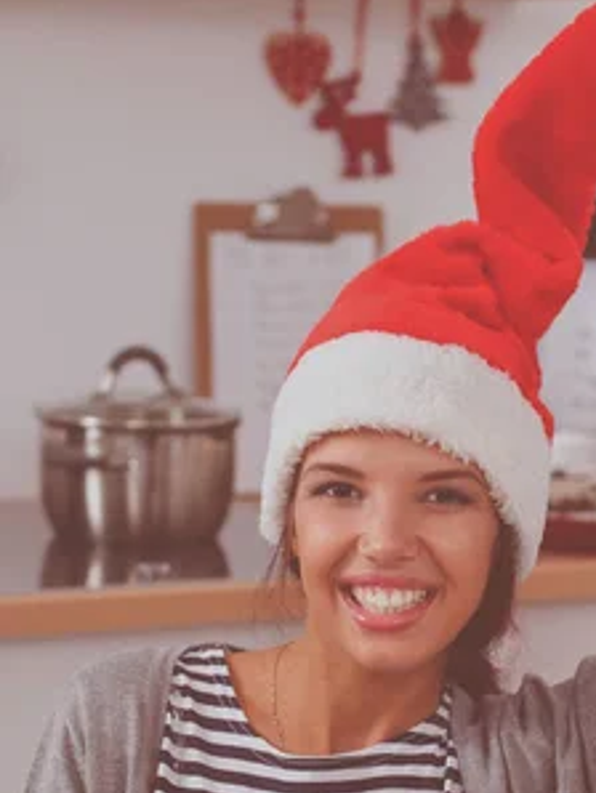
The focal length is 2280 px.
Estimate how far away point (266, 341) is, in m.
3.19
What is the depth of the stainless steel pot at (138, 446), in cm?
272.7
